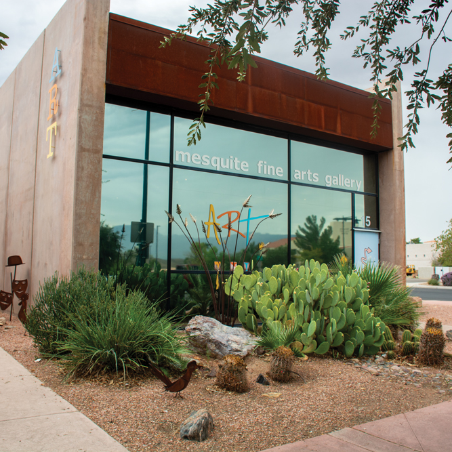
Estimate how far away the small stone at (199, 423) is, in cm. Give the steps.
Edge pixels: (180, 426), (214, 426)
Real size: about 26.5 cm
Size in the image = 214 - 180 = 34 px
Focal length: about 450 px
Depth = focal length * real size / size in the image = 450 * 26.5 / 34 = 350.7 cm
